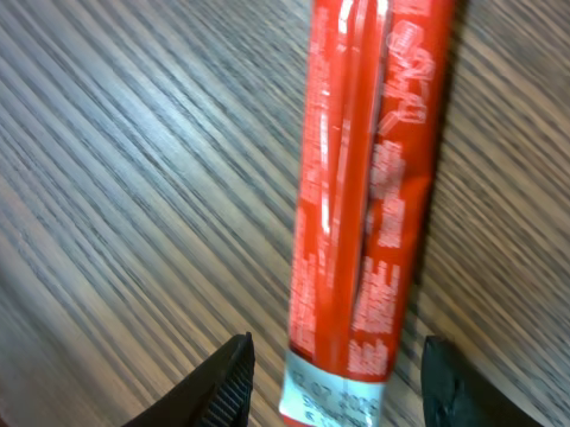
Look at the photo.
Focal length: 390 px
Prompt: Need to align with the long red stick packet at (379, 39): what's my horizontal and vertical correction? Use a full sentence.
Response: The horizontal and vertical correction to target the long red stick packet is 0.8 cm right and 7.1 cm up.

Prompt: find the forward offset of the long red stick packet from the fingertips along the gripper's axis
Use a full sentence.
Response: In the gripper's forward direction, the gap from the tips to the long red stick packet measures 1.1 cm.

